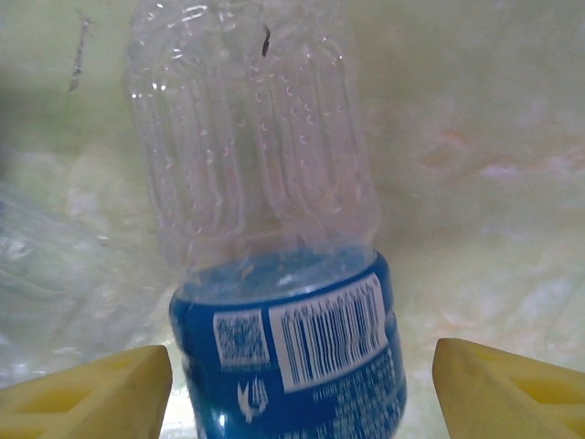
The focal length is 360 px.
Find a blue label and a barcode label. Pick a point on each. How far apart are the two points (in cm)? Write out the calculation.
Blue label: at (305, 366), depth ≈ 7.7 cm
Barcode label: at (327, 334), depth ≈ 7.9 cm
Offset across the image ≈ 0.8 cm
Depth offset = 7.9 - 7.7 = 0.2 cm
Straight-line distance = √(offset across the image² + depth offset²) = √(0.8² + 0.2²) = 0.8 cm
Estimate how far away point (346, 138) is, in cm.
13.5
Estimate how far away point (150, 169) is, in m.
0.135
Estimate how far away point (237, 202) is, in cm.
13.0
